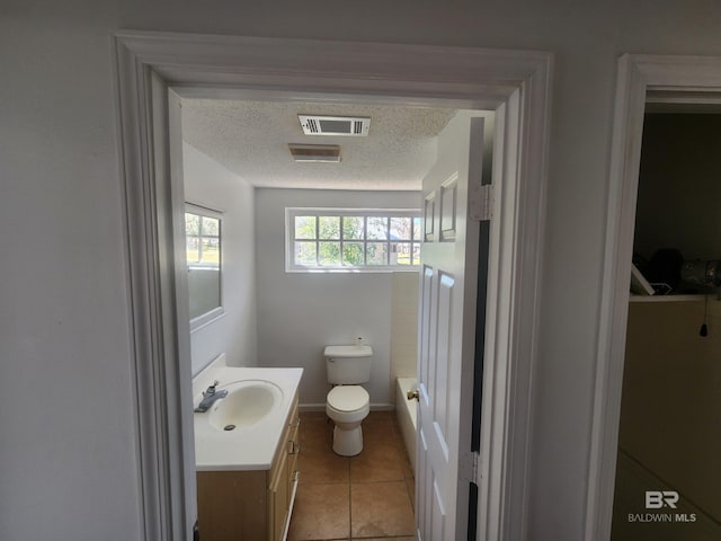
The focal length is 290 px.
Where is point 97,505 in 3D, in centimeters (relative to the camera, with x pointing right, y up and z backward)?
(-57, -51, -64)

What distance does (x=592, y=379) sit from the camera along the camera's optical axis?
66 centimetres

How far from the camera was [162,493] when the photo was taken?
640mm

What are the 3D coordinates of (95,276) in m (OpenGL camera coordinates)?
(-0.54, -0.01, -0.60)

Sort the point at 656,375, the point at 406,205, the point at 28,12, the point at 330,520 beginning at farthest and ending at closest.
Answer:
the point at 406,205, the point at 330,520, the point at 656,375, the point at 28,12

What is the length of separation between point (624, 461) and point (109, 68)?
6.27 ft

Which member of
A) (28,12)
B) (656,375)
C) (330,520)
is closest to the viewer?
(28,12)

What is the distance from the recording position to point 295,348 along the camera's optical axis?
2.87 meters

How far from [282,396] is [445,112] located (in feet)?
5.37

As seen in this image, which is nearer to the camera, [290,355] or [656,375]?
[656,375]

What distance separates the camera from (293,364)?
2.87m

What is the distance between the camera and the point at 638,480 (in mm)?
1067

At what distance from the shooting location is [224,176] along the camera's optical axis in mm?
2033

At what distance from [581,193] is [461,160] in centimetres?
31

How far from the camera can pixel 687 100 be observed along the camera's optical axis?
2.08 feet

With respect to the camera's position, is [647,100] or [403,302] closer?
[647,100]

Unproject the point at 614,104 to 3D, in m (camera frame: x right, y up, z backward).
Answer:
(0.53, 0.35, -0.61)

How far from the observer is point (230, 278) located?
217 centimetres

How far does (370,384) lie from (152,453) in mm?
2522

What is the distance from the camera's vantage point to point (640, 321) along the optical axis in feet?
3.48

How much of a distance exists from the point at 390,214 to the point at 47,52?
2522 millimetres

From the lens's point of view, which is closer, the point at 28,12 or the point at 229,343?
the point at 28,12

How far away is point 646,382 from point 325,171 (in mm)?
1989
